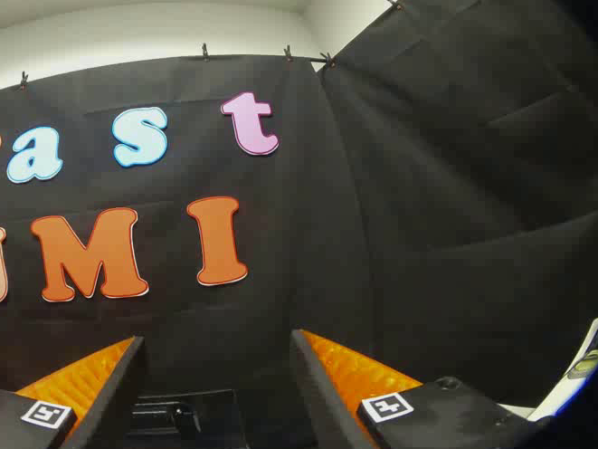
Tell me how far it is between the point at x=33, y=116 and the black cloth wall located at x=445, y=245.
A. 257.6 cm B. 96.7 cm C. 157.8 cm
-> C.
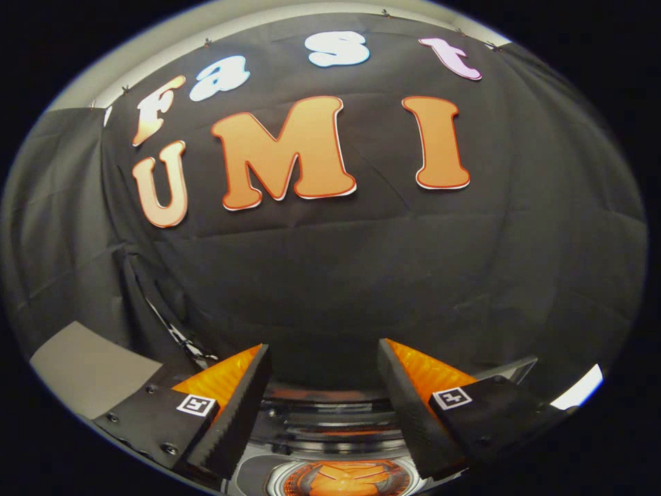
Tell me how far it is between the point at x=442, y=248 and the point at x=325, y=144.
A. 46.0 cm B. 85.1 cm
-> A.
